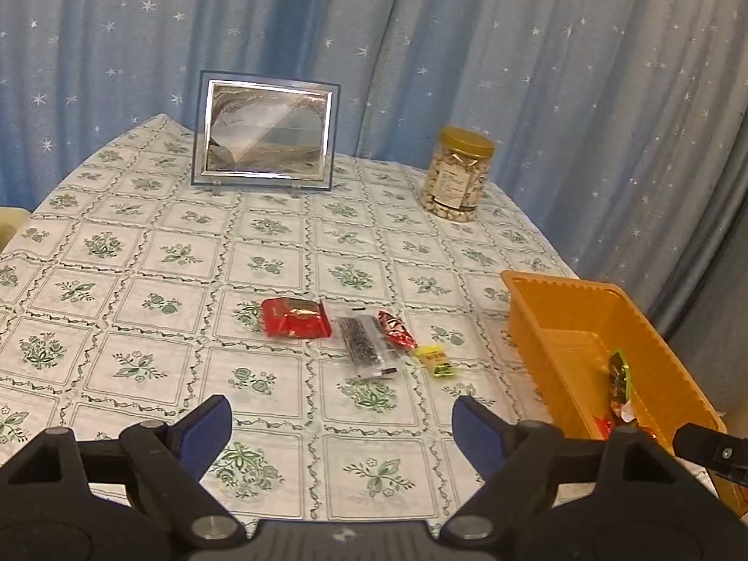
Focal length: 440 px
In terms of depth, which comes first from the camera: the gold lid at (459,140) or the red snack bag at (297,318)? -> the red snack bag
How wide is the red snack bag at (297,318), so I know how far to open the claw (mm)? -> approximately 38 millimeters
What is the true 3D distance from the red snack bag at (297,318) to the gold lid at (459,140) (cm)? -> approximately 43 centimeters
